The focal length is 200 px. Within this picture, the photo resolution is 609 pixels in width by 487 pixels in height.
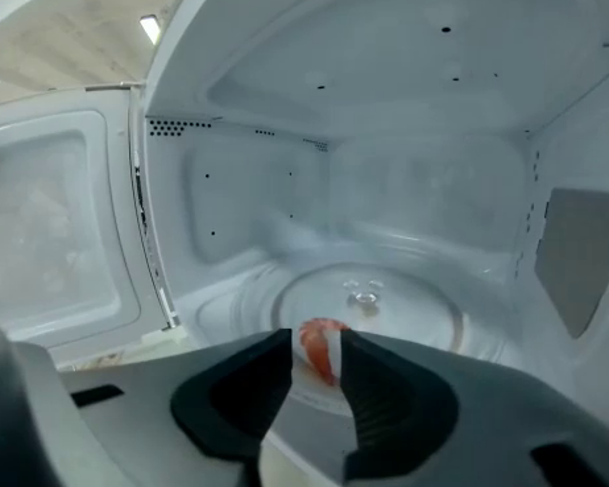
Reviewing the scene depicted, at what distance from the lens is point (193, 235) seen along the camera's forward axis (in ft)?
0.62

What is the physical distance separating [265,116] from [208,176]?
8.8cm

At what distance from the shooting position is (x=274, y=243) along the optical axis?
0.28 m

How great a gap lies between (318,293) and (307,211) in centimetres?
15.5

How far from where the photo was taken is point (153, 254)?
159 mm

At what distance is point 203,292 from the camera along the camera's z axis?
0.660ft

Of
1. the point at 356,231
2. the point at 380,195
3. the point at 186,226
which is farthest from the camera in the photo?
the point at 356,231

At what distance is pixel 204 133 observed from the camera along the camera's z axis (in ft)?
0.55

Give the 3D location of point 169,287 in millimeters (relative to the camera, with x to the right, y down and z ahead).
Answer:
(-135, 44, 177)

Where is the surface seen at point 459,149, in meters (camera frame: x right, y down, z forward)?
(0.201, -0.120, 0.200)

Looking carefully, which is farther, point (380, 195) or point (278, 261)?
point (380, 195)

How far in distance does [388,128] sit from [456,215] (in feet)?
0.51

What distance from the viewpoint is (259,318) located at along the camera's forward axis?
170mm

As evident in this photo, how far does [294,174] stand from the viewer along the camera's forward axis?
0.28m

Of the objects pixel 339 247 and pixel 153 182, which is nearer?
pixel 153 182

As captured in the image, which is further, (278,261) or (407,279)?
(278,261)

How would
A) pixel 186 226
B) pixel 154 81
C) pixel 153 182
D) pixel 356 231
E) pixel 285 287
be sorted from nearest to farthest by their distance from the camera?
pixel 154 81
pixel 153 182
pixel 186 226
pixel 285 287
pixel 356 231

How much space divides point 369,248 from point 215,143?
0.26 m

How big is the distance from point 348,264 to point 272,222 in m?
0.12

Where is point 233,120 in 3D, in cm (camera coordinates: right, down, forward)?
(-7.5, -12.6, 18.0)

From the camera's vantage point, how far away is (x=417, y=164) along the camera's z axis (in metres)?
0.25

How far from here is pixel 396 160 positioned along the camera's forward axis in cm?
26.8

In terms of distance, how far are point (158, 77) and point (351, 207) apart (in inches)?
12.33
